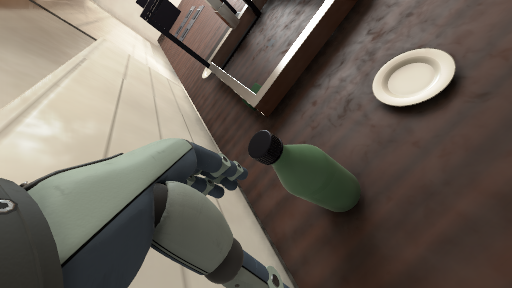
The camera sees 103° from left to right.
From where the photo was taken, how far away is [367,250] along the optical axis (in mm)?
292

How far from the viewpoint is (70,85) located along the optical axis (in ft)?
1.349

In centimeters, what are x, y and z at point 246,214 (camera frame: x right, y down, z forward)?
(-2.0, 15.1, 43.8)

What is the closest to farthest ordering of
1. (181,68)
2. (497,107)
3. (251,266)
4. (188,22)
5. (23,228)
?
(23,228)
(251,266)
(497,107)
(181,68)
(188,22)

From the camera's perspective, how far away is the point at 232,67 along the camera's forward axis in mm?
849

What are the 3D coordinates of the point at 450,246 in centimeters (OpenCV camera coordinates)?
(22.8, 12.0, 24.0)

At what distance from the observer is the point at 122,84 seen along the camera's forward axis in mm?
605

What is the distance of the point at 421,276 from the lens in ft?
0.808

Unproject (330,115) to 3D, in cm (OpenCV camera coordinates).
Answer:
(15.5, -5.9, 42.6)

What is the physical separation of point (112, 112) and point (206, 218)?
0.462 m

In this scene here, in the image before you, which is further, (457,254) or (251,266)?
(457,254)

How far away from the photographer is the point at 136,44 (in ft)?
6.897

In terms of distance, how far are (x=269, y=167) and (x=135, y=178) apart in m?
0.426

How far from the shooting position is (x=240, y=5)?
1088 millimetres

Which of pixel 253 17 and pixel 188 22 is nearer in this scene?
pixel 253 17

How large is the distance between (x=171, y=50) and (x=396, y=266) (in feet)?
7.206

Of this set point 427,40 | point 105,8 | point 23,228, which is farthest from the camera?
point 105,8

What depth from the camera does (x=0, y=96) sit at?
16.33 inches

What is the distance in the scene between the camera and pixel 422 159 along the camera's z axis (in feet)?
0.953

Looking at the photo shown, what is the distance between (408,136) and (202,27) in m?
1.543

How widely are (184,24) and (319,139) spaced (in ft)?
6.928

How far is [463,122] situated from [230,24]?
31.35 inches

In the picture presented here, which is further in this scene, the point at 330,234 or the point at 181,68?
the point at 181,68
